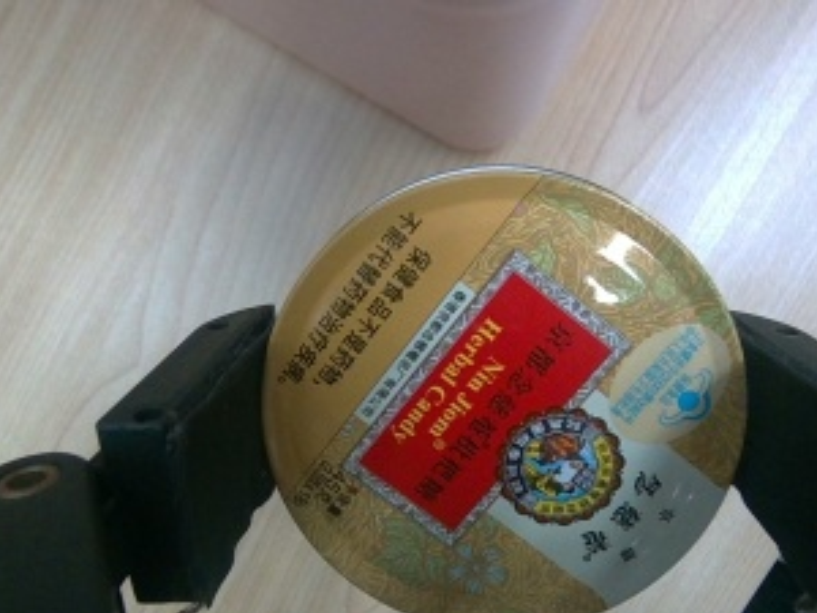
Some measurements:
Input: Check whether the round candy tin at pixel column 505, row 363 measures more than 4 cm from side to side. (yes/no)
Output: yes
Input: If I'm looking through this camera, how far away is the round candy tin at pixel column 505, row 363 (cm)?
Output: The round candy tin at pixel column 505, row 363 sits about 8.0 cm away.
